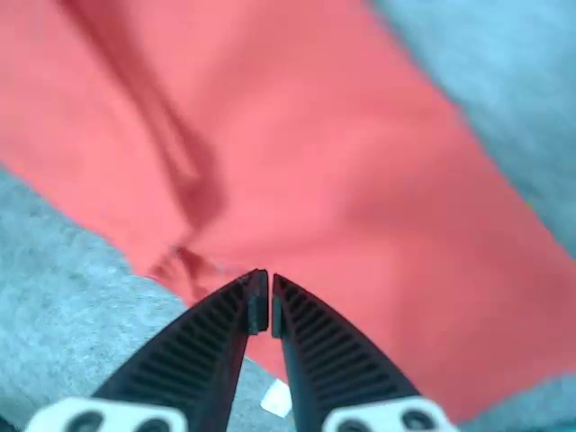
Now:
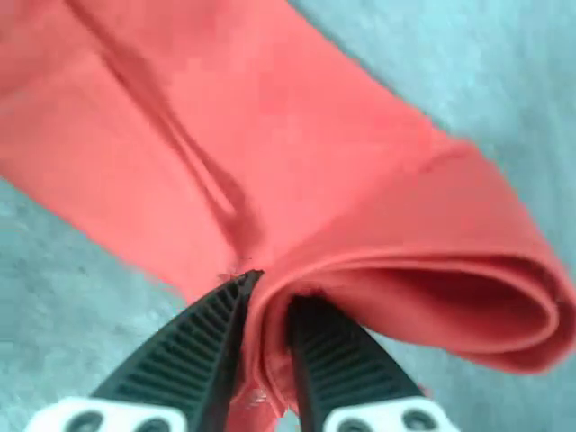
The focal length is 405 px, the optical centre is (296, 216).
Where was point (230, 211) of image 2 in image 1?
[192, 174]
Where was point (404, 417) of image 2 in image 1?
on the gripper
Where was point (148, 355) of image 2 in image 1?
on the gripper
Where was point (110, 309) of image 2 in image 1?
[64, 256]
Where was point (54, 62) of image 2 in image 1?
out of view
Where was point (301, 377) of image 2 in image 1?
on the gripper
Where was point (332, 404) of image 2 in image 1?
on the gripper
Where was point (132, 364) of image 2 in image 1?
on the gripper
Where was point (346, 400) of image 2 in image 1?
on the gripper
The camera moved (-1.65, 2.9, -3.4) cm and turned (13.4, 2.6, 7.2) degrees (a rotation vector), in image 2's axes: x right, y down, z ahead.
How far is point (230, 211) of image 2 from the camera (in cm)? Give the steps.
Match in image 1: (192, 174)
Lens distortion: small
Corrected for the turn = (192, 174) rotated by (-13.4, -2.6, -7.2) degrees = (173, 284)
Parallax in y = 284 − 211 = 73 px
Pixels from centre = 284 − 216 = 68 px
Depth = (focal length × move down − pixels from centre × move ahead) ÷ parallax = (405 × 2.9 − 68 × (-3.4)) ÷ 73 = (1174.5 − (-231.2)) ÷ 73 = 1405.7 ÷ 73 = 19.3 cm
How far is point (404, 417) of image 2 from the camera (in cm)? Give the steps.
Match in image 1: it moves with the camera, so can't triangulate
Depth ≈ 7.4 cm
